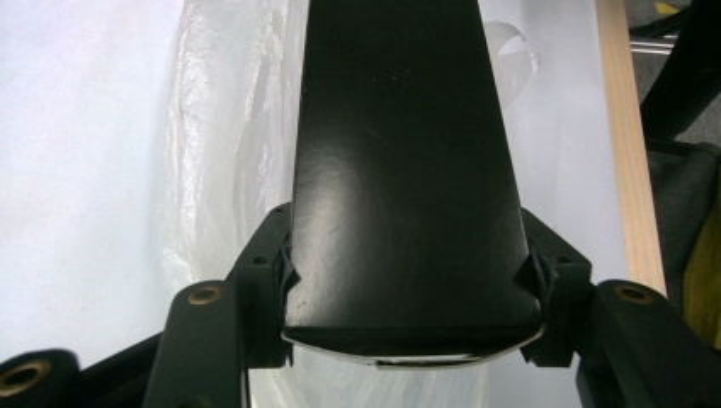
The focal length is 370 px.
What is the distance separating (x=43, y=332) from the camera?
18.9 cm

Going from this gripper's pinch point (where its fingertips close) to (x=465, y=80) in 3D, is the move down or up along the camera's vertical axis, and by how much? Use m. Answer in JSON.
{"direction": "up", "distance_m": 0.043}

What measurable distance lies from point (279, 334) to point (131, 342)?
0.497 ft

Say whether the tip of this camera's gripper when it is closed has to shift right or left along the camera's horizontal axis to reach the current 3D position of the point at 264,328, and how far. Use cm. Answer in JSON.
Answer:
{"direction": "left", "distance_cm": 3.0}

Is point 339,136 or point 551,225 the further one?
point 551,225

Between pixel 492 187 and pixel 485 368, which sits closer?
pixel 492 187

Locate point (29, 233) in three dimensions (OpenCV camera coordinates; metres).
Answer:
(-0.191, 0.017, 0.212)

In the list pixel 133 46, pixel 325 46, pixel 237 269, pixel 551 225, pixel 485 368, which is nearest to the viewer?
pixel 237 269

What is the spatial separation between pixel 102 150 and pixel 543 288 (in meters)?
0.261

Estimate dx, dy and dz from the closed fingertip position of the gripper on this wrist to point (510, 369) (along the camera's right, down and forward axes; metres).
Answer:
(0.063, 0.072, 0.063)

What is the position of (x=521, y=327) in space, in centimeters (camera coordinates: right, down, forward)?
(3.3, 2.5, 7.5)

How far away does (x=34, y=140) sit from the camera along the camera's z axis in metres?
0.238

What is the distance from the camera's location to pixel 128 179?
0.225m

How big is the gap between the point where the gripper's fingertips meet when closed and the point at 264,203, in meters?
0.117

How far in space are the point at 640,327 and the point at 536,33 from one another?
26.1 cm

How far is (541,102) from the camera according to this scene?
0.239 m

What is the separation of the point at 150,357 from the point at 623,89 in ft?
1.012

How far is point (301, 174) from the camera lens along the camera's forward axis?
0.091 m

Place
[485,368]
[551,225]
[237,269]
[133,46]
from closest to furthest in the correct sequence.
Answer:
[237,269], [485,368], [551,225], [133,46]

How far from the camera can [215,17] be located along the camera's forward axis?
0.889 ft

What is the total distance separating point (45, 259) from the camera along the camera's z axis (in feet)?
0.673

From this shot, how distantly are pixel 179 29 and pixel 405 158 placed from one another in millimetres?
262

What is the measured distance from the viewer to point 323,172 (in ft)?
0.297

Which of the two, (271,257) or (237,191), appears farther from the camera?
(237,191)

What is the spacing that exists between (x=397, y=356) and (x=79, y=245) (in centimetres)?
21.3

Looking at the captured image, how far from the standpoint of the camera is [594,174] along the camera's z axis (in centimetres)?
21.8

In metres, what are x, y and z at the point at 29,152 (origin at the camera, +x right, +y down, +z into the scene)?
(-0.212, -0.033, 0.234)
